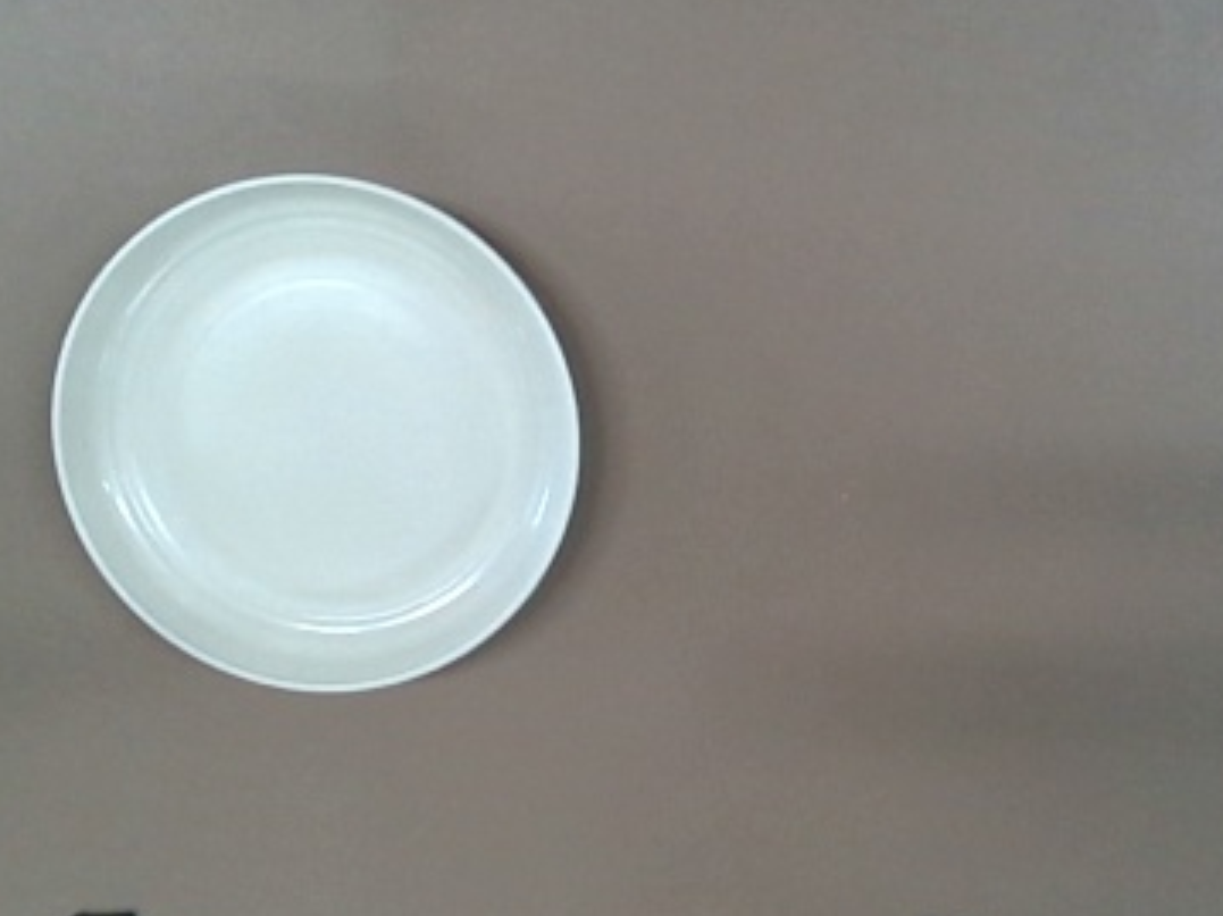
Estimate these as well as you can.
the plate at [315, 396] width (real): 7.8 inches
